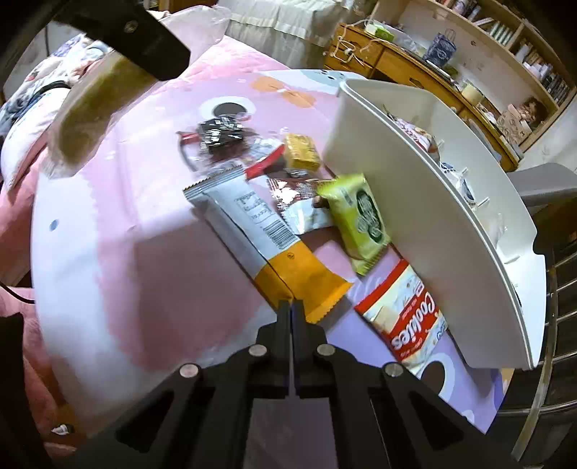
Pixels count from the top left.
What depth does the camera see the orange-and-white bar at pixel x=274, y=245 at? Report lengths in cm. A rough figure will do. 14 cm.
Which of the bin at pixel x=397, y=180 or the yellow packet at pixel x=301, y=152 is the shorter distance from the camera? The bin.
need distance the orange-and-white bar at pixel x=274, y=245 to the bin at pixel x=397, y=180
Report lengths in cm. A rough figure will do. 10 cm.
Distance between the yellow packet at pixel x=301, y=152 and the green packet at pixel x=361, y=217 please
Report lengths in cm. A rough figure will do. 8 cm.
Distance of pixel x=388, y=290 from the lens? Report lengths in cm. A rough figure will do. 16 cm.
